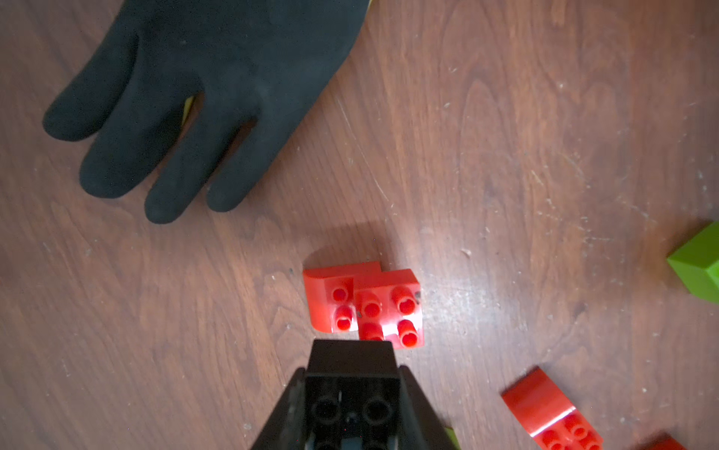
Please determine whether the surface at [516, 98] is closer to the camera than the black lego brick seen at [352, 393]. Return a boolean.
false
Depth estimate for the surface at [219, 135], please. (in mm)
123mm
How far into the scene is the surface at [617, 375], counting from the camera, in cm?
17.0cm
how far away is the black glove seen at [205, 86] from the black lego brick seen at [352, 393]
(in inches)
5.3in
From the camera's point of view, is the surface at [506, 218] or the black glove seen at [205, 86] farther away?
the surface at [506, 218]
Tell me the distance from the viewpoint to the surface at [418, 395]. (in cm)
7.7cm
